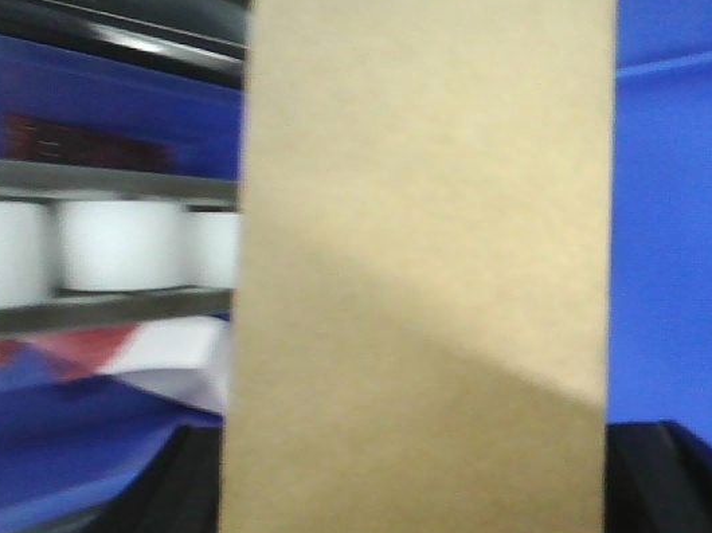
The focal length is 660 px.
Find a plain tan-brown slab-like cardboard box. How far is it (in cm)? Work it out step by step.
Pixel: (413, 457)
Edge pixels: (237, 304), (605, 313)
Size in the image = √((605 − 237)² + (313 − 304)²) = 368 px
Real size ≈ 5.0 cm
Depth = focal length × real size ÷ size in the image = 660 × 5.0 ÷ 368 = 9.0 cm
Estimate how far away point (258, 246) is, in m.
0.092
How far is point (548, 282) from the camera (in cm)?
9.0
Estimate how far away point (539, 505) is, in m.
0.088
